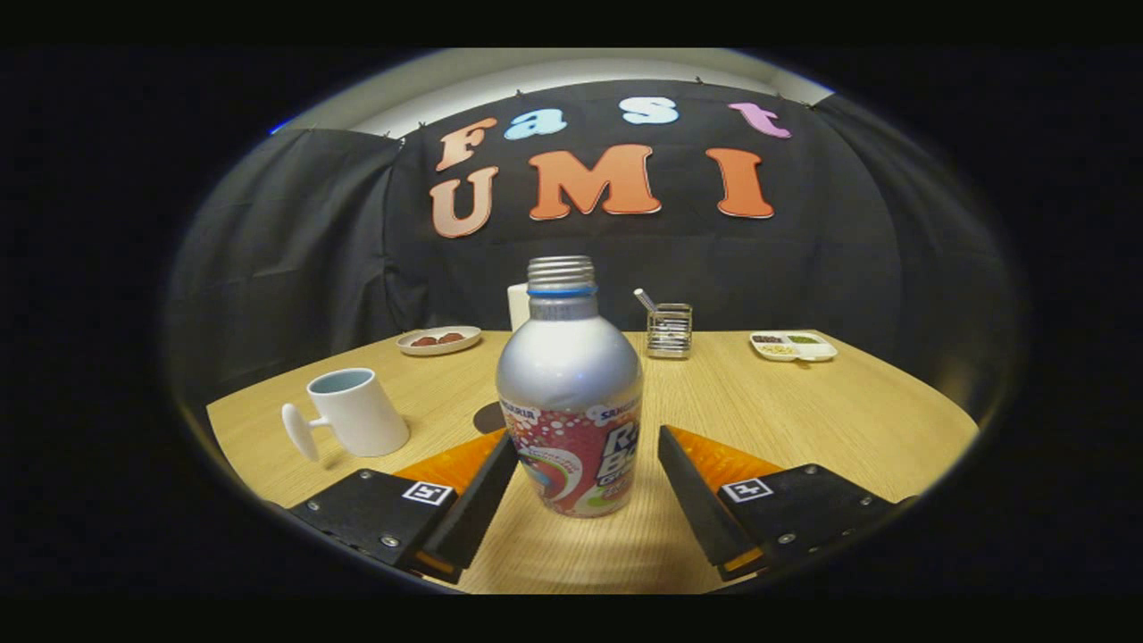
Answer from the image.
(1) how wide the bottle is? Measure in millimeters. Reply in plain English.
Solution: Around 65 mm, I'd say.
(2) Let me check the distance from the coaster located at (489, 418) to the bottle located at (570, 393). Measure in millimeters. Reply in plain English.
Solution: Somewhere around 247 mm.
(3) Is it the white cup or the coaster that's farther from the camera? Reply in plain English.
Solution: The farther one is the coaster.
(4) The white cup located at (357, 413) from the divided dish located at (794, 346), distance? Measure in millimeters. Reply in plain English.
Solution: Around 669 mm.
